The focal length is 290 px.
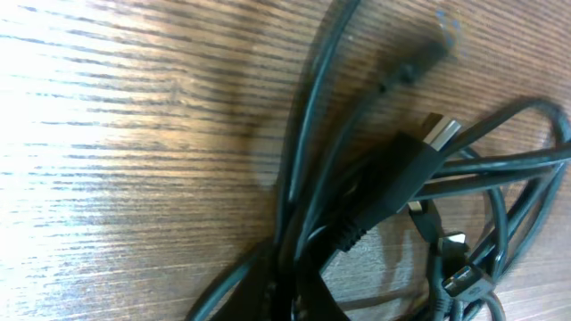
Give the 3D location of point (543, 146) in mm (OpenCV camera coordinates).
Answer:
(145, -8, 161)

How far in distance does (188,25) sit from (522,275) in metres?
0.27

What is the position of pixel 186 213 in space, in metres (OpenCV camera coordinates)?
(-0.032, 0.017, 0.093)

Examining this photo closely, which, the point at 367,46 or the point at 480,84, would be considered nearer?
the point at 367,46

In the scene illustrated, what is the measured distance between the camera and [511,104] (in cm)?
13.7

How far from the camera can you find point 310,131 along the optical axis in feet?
0.31

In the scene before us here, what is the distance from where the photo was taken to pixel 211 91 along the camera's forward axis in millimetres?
83

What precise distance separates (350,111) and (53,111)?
8.5cm

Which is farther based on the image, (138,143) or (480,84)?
(480,84)

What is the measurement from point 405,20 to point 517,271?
0.21m

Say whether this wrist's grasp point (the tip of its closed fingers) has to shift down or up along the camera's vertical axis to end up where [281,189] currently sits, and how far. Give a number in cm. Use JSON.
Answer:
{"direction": "up", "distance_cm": 2.4}

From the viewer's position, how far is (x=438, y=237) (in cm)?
12.4

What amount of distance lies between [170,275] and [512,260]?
21.9 centimetres

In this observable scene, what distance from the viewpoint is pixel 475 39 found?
114 millimetres

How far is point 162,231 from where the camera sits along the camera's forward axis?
3.63 inches

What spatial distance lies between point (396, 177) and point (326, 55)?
45mm

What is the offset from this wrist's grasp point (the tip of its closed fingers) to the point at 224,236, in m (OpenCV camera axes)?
(-0.021, -0.007, 0.007)

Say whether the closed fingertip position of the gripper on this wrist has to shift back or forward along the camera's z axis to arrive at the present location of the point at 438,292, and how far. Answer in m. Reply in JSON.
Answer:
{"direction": "forward", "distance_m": 0.034}

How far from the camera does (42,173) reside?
7.4 cm

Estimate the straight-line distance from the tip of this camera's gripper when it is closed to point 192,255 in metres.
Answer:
0.03

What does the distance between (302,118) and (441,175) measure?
0.196 ft

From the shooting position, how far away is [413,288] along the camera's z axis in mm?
161

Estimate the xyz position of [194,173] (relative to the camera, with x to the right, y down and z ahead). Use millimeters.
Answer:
(-28, 4, 89)

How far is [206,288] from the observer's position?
0.351 feet

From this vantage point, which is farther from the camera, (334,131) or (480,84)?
(480,84)
